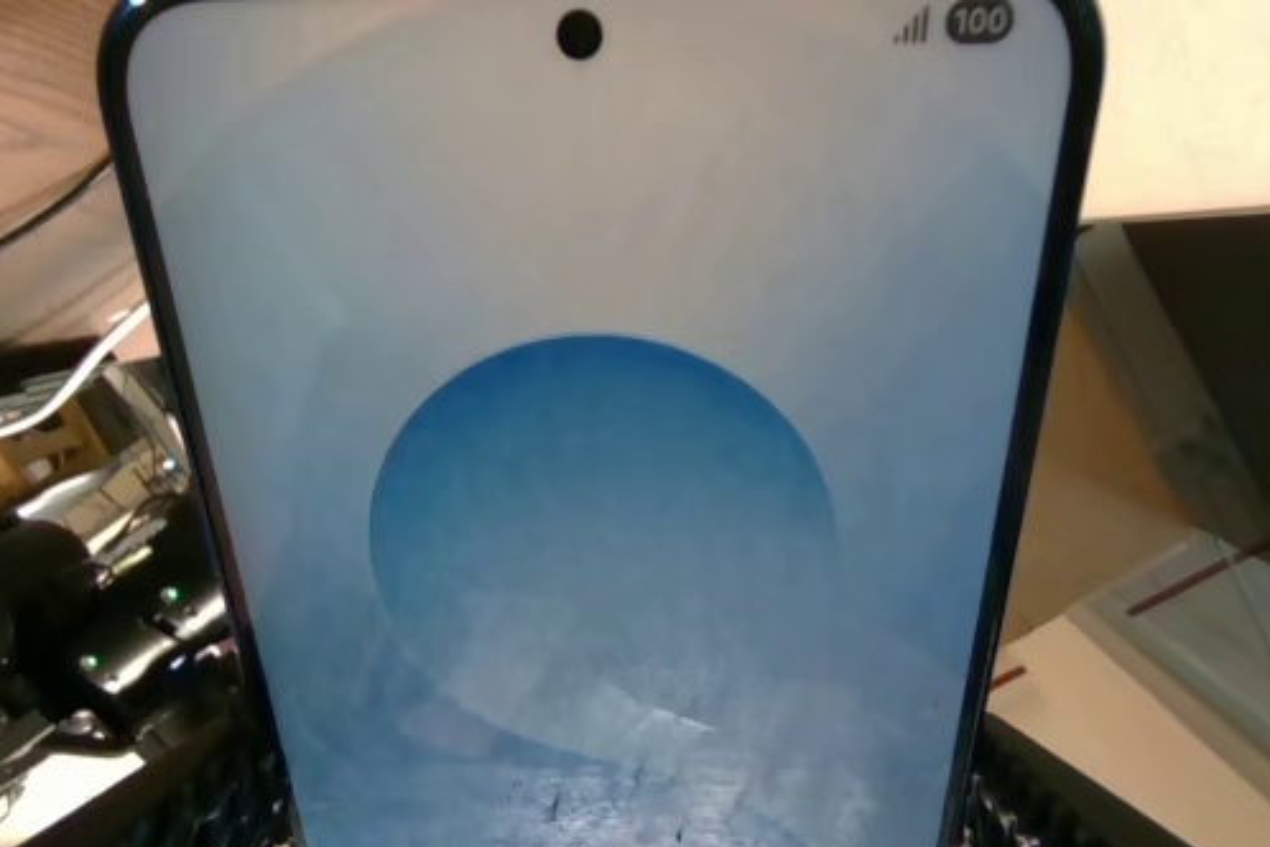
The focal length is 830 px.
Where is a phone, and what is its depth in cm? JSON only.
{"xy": [608, 258], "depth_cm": 7.0}
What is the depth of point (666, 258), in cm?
7.0
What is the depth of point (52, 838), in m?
0.064
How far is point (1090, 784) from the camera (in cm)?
7.3
